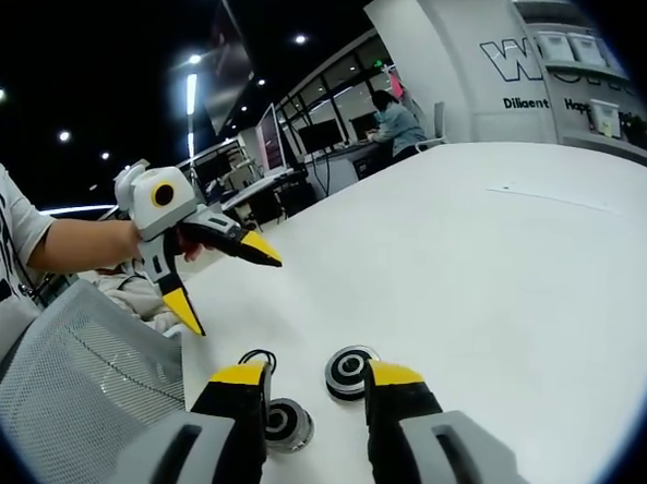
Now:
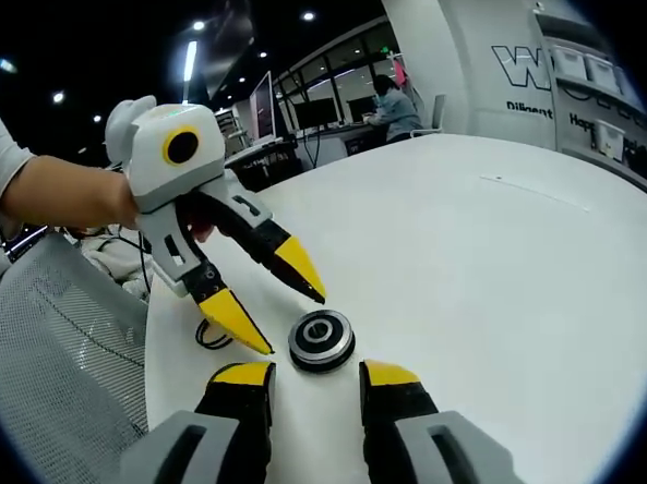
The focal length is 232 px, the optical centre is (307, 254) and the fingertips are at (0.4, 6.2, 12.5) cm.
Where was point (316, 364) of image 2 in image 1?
[351, 394]
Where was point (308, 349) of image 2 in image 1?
[343, 381]
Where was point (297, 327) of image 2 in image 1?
[332, 362]
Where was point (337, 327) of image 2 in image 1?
[367, 359]
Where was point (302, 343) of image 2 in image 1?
[337, 377]
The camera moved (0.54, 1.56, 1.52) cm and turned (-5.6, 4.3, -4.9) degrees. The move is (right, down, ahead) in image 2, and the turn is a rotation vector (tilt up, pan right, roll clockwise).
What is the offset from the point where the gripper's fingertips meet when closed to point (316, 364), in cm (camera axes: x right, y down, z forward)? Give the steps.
Match in image 1: (351, 394)
Lens distortion: too large to triangulate
Depth by eye ≈ 12.8 cm
Right of the camera ≈ 0.5 cm
Down from the camera ≈ 6.6 cm
From the fingertips = (right, down, depth) − fingertips = (0.5, 6.6, 12.8) − (0.4, 6.2, 12.5) = (0.1, 0.4, 0.3) cm
Would the fingertips close on that exact spot? yes
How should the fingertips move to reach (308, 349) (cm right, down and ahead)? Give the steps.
Match in image 1: (343, 381)
Lens distortion: too large to triangulate
Depth by eye ≈ 13.4 cm
Right of the camera ≈ 0.0 cm
Down from the camera ≈ 5.8 cm
From the fingertips = (right, down, depth) − fingertips = (0.0, 5.8, 13.4) − (0.4, 6.2, 12.5) = (-0.4, -0.4, 0.9) cm
Would the fingertips close on that exact spot? maybe
